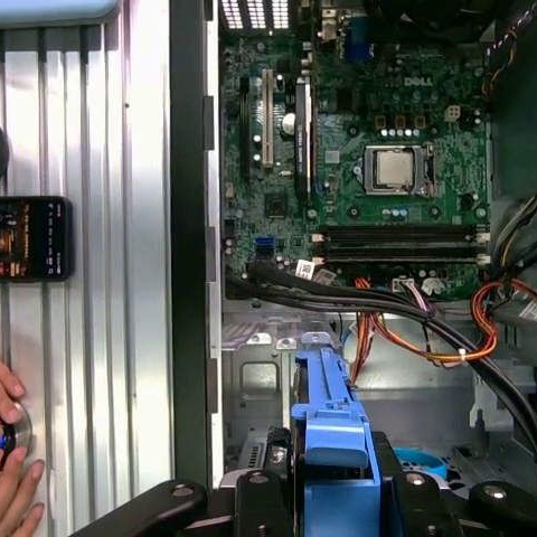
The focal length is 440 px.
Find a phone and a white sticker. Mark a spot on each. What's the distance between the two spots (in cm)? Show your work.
Phone: pixel (2, 239), depth ≈ 40.5 cm
White sticker: pixel (305, 267), depth ≈ 33.7 cm
Gap in the image plane ≈ 28.1 cm
Depth gap = 40.5 − 33.7 = 6.8 cm
Straight-line distance = √(gap in the image plane² + depth gap²) = √(28.1² + 6.8²) = 28.9 cm
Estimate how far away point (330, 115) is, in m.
0.406
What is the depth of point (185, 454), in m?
0.248
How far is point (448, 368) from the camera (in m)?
0.385
